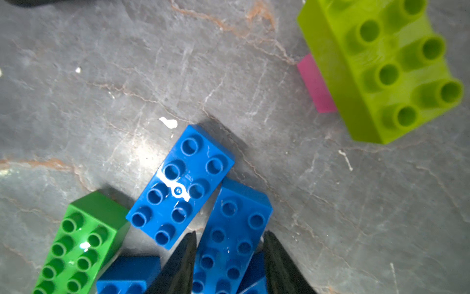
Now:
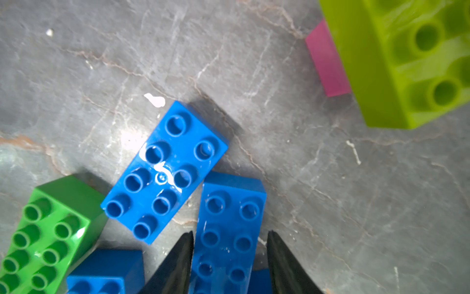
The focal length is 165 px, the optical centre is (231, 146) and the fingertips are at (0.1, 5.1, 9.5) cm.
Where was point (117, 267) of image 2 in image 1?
[138, 271]
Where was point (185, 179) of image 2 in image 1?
[198, 191]
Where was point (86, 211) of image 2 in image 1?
[113, 222]
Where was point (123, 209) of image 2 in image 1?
[146, 220]
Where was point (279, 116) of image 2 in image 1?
[278, 132]
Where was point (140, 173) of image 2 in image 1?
[160, 188]
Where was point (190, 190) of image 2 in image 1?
[203, 201]
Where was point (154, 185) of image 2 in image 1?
[172, 197]
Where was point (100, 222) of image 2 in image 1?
[123, 231]
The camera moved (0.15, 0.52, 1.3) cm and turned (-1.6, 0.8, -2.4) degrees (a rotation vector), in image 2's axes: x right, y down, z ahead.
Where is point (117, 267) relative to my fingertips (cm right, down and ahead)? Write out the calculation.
Same point in image 1: (138, 271)
Lens distortion: small
Corrected for the turn = (138, 271) rotated by (1.6, -0.8, 2.4) degrees = (132, 261)
Parallax in x = 132 - 117 = 15 px
Pixels from centre = 132 - 231 = -99 px
Depth = (focal length * move right - pixels from centre * move ahead) / parallax = (165 * 0.15 - (-99) * 1.3) / 15 = (24.75 - (-128.7)) / 15 = 153.45 / 15 = 10.2 cm
Right of the camera: about -7.0 cm
Down from the camera: about 6.9 cm
Offset = (right, down, depth) - fingertips = (-7.0, 6.9, 10.2) - (0.1, 5.1, 9.5) = (-7.1, 1.8, 0.7) cm
Would closing now pinch that exact spot? no
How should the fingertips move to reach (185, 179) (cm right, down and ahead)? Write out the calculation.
Same point in image 1: (198, 191)
Lens distortion: small
Corrected for the turn = (198, 191) rotated by (1.6, -0.8, 2.4) degrees = (194, 185)
Parallax in x = 194 - 185 = 9 px, too small to triangulate
Depth: about 7.9 cm
Right of the camera = (x - centre x) * depth / focal length = (185 - 231) * 7.9 / 165 = -2.2 cm
Down from the camera = (y - centre y) * depth / focal length = (179 - 146) * 7.9 / 165 = 1.6 cm
Offset = (right, down, depth) - fingertips = (-2.2, 1.6, 7.9) - (0.1, 5.1, 9.5) = (-2.3, -3.5, -1.6) cm
Would closing now pinch that exact spot? no
